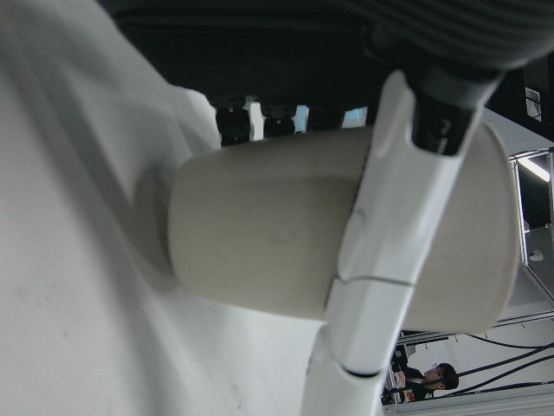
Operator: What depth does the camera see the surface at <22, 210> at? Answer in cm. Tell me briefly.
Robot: Estimated at 9.7cm.
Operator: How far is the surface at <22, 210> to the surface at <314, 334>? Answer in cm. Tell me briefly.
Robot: That's roughly 30.6cm.
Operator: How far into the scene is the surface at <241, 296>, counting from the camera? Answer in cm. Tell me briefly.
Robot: I'd estimate 12.5cm.
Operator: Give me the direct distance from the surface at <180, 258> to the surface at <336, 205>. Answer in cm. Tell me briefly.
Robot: They're about 5.5cm apart.
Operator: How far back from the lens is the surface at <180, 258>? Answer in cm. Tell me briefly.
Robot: The camera is 12.9cm from the surface at <180, 258>.
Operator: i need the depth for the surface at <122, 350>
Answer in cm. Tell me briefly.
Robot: It's about 11.9cm away.
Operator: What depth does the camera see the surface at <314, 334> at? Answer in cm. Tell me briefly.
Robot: It's about 36.4cm away.
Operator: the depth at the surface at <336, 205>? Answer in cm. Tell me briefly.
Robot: Close to 10.8cm.
